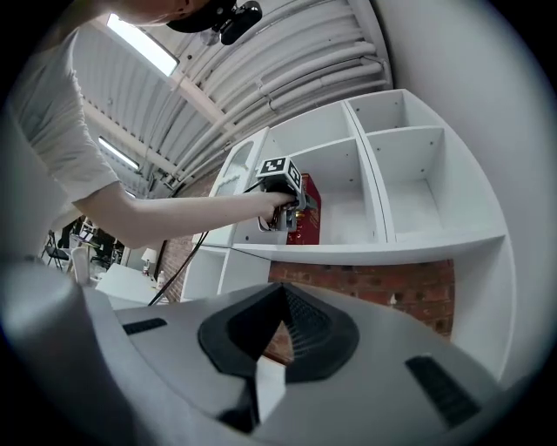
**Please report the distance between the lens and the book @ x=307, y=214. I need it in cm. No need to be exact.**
40

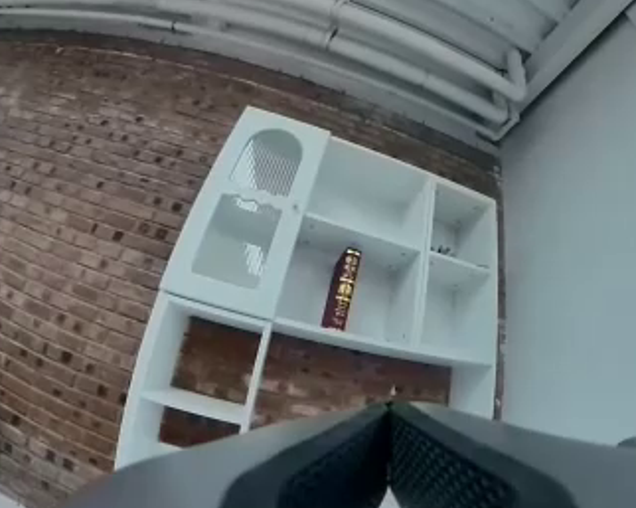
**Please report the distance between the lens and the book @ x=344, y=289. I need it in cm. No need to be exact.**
89

